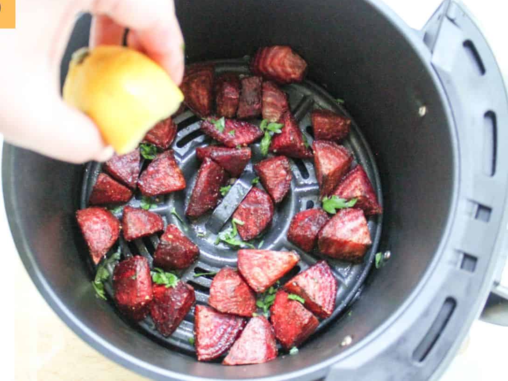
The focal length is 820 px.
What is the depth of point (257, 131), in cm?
55.5
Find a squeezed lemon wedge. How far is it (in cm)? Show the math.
Location: (120, 93)
Endpoints: (70, 63), (165, 118)
Size in pixels = √((165 - 70)² + (118 - 63)²) = 110 px
True size ≈ 5.1 cm
Distance from the camera = focal length · true size / size in pixels = 820 · 5.1 / 110 = 38.0 cm
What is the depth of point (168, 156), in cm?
54.3
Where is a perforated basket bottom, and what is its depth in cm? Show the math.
Location: (281, 217)
Endpoints: (106, 284), (368, 147)
Size in pixels = √((368 - 106)² + (284 - 147)²) = 296 px
True size ≈ 19.9 cm
Distance from the camera = focal length · true size / size in pixels = 820 · 19.9 / 296 = 55.1 cm
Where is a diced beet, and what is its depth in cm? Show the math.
Location: (132, 286)
Endpoints: (131, 257), (135, 320)
Size in pixels = √((135 - 131)² + (320 - 257)²) = 63 px
True size ≈ 3.9 cm
Distance from the camera = focal length · true size / size in pixels = 820 · 3.9 / 63 = 50.8 cm
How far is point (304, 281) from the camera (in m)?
0.51
